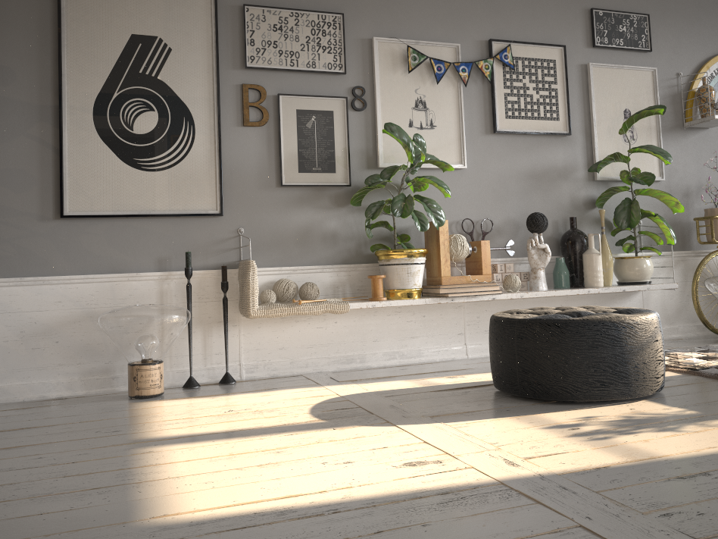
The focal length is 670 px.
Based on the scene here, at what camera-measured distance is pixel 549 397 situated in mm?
2701

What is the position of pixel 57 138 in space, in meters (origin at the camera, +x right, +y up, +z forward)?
(-1.53, 0.67, 3.38)

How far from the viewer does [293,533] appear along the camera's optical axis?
1511 millimetres

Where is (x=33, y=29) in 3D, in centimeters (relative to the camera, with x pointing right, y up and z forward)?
(-166, 122, 335)

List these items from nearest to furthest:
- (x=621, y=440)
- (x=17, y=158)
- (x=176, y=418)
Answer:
(x=621, y=440) → (x=176, y=418) → (x=17, y=158)

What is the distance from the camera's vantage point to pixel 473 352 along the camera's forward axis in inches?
163

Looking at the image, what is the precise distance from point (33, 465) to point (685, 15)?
4.96m

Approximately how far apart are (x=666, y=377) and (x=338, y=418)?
1.64 meters

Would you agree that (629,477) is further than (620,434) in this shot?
No

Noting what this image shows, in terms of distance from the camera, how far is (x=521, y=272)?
4157 mm

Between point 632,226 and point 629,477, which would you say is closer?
point 629,477

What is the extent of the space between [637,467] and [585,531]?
19.4 inches

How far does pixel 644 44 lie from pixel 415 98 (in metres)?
1.85

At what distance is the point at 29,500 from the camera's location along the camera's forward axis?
1.81 m

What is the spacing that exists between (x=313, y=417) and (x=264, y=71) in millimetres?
2041

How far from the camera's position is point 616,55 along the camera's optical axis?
15.0ft

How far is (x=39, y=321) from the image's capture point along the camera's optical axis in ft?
11.0

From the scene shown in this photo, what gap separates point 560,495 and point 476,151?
284cm

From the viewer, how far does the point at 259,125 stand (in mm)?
3711

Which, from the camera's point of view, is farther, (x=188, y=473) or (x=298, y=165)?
(x=298, y=165)

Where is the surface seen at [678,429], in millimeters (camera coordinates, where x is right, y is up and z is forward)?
(1047, -522, 2235)

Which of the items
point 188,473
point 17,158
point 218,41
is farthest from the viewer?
point 218,41

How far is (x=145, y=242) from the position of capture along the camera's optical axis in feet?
11.6
